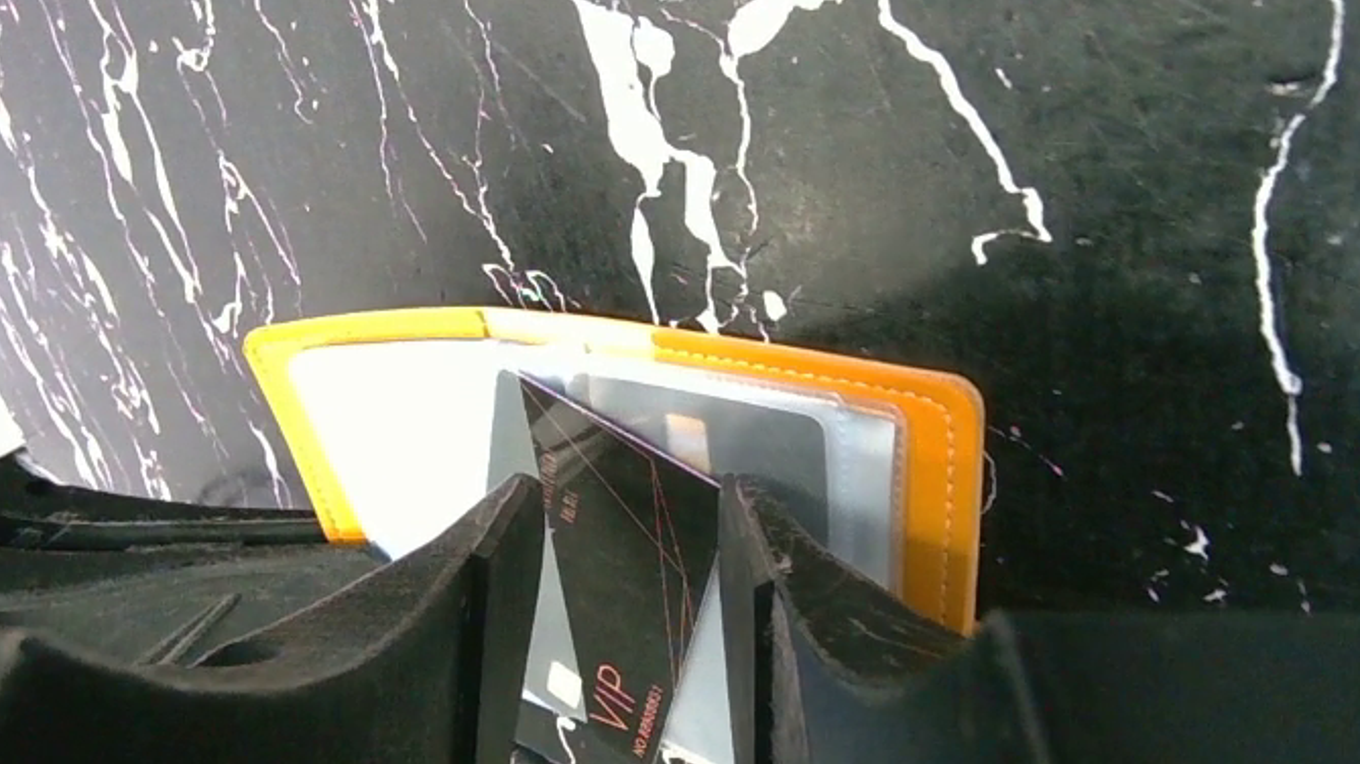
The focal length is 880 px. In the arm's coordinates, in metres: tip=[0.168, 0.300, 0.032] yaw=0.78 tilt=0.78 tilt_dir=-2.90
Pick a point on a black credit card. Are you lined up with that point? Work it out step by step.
Black credit card: at (631, 504)
Where the gripper would land if it went straight down: (666, 468)
Error right in the image: about -0.008 m
Error up in the image: about -0.012 m
Image right, in the arm's axes = (cos(yaw), sin(yaw)) = (cos(0.78), sin(0.78)) = (0.711, 0.703)
Image up, in the arm's axes = (-sin(yaw), cos(yaw)) = (-0.703, 0.711)
Move = error right * image right + error up * image up = -0.008 * (0.711, 0.703) + (-0.012) * (-0.703, 0.711) = (0.003, -0.014) m
Goal = tip + move = (0.168, 0.300) + (0.003, -0.014) = (0.171, 0.286) m
Length of the move = sqrt(0.003^2 + (-0.014)^2) = 0.014 m
Lined up (within 0.02 m)? 0.014 < 0.02, so yes
